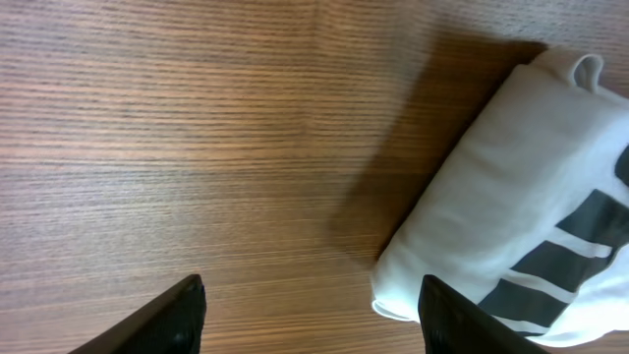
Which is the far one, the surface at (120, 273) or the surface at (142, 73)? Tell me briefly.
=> I think the surface at (120, 273).
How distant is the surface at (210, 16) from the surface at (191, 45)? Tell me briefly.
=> That's roughly 14 mm.
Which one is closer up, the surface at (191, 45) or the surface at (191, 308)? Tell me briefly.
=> The surface at (191, 308), I think.
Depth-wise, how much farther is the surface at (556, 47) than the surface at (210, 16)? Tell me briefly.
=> 29 mm behind.
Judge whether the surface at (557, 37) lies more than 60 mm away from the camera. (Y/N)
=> Y
